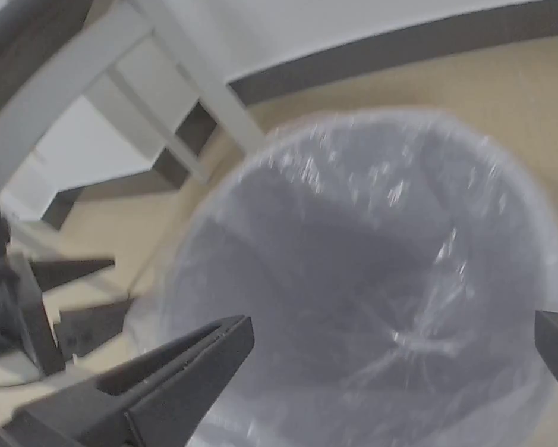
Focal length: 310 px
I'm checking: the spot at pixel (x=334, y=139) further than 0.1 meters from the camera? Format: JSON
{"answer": true}

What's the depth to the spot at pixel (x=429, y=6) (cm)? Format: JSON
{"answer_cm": 45.5}

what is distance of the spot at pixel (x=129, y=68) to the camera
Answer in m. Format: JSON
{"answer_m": 0.682}

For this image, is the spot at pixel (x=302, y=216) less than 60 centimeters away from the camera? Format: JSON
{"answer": true}

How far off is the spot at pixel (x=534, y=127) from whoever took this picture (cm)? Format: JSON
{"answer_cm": 33.7}

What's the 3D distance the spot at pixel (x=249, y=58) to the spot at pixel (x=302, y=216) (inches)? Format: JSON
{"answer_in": 24.9}

